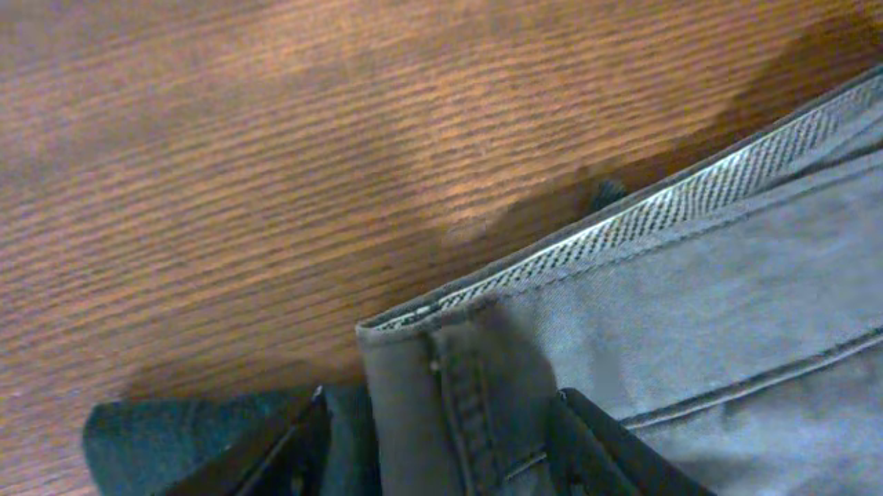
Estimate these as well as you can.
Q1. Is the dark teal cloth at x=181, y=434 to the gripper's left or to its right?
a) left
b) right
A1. a) left

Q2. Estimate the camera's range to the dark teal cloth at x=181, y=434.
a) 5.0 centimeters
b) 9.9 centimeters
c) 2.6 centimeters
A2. b) 9.9 centimeters

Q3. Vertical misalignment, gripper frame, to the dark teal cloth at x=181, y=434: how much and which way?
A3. 0.8 centimeters down

